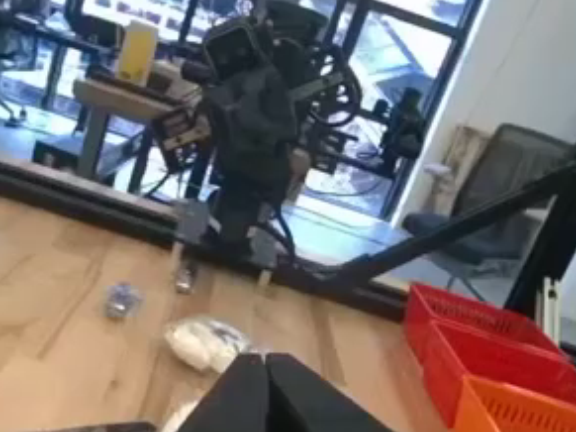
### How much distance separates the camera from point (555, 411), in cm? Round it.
52 centimeters

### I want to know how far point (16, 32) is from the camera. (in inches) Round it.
162 inches

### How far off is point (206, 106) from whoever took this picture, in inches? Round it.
23 inches

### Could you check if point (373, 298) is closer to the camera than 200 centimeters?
Yes

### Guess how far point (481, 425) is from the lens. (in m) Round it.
0.48 meters

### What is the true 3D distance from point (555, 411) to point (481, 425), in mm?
78 millimeters

